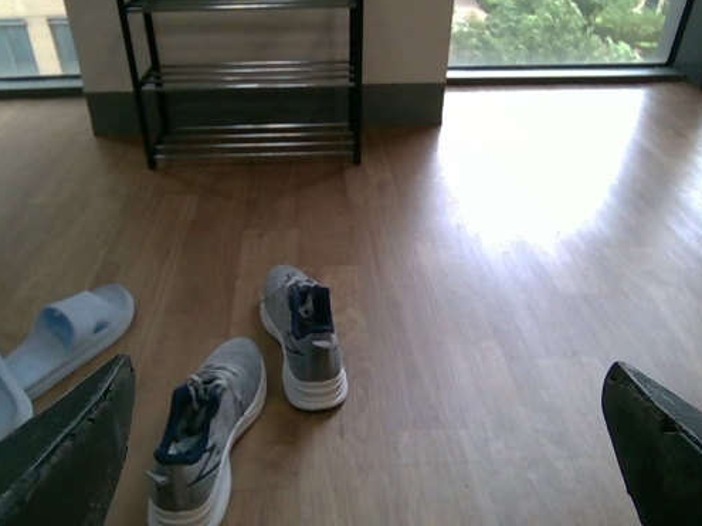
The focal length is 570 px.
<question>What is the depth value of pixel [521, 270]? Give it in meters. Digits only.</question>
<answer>1.003</answer>
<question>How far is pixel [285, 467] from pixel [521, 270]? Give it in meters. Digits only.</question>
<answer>0.551</answer>
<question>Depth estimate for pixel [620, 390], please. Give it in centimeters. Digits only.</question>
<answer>9.7</answer>
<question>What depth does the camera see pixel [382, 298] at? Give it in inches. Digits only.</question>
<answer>36.7</answer>
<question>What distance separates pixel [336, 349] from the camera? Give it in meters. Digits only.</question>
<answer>0.719</answer>
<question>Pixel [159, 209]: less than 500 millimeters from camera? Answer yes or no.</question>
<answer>no</answer>
